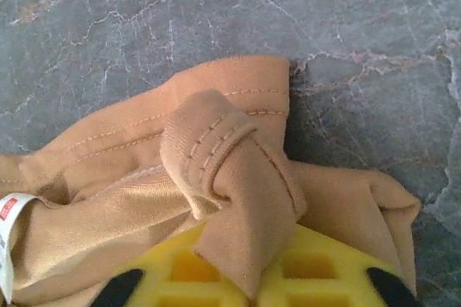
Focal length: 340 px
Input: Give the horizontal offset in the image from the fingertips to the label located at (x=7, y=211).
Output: It's 91 millimetres left.
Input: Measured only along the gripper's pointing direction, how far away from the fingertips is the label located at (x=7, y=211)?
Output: The label located at (x=7, y=211): 25 millimetres.
